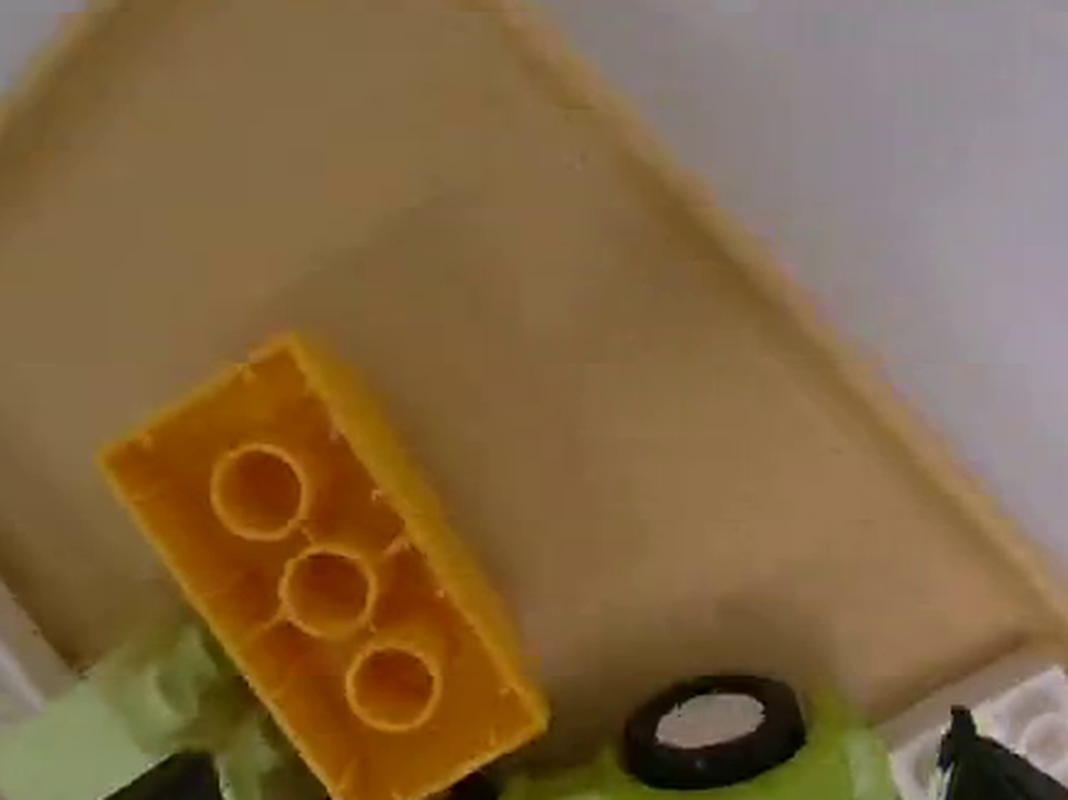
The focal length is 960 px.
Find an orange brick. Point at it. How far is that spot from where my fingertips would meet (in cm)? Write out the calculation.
Where the fingertips would meet: at (586, 796), depth ≈ 9.5 cm
Orange brick: at (271, 489), depth ≈ 13.1 cm
Ahead = object depth - fingertip depth = 13.1 - 9.5 = 3.6 cm
Right of the fingertips ≈ -4.3 cm
Down from the fingertips ≈ -2.9 cm
Straight-line distance = sqrt(ahead^2 + right^2 + down^2) = sqrt(3.6^2 + (-4.3)^2 + (-2.9)^2) = 6.3 cm
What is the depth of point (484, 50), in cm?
13.9
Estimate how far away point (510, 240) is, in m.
0.144
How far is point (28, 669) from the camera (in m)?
0.139
